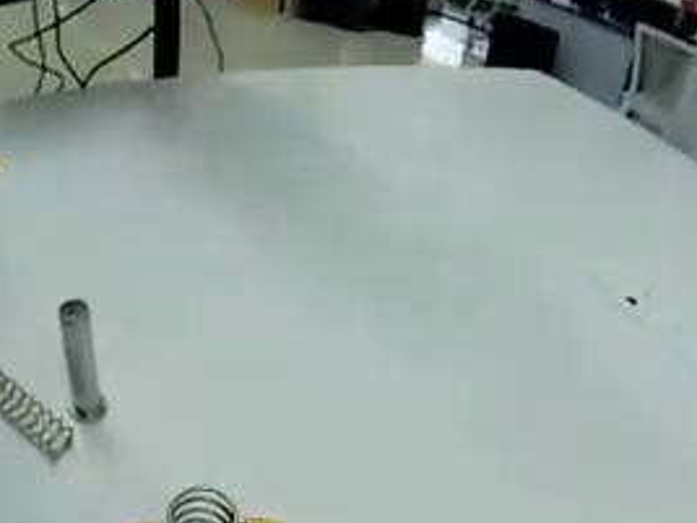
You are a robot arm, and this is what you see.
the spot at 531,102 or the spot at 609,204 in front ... spot at 609,204
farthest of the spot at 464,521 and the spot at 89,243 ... spot at 89,243
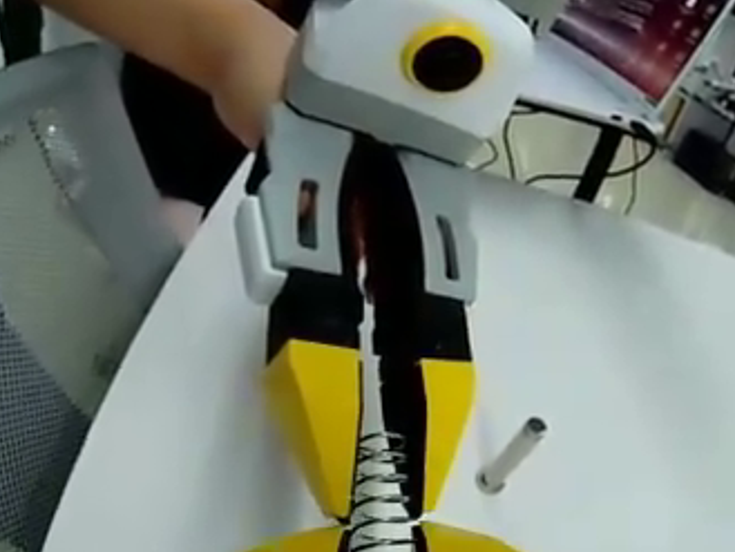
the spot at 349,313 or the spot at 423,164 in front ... spot at 349,313
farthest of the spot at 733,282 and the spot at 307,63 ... spot at 733,282
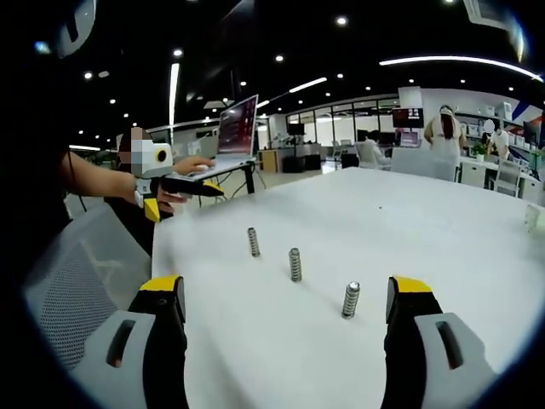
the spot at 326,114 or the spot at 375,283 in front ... spot at 375,283
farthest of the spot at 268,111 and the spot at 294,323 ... spot at 268,111
